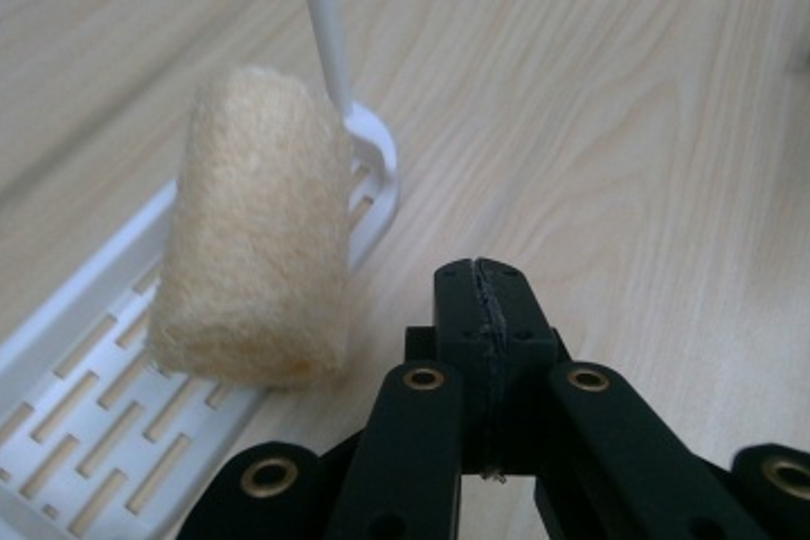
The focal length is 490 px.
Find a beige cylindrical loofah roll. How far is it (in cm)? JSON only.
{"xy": [248, 309], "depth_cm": 12.0}
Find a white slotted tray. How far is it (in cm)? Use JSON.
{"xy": [95, 435], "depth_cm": 13.9}
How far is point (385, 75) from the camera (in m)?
0.211
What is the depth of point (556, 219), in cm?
17.9
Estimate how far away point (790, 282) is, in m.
0.169
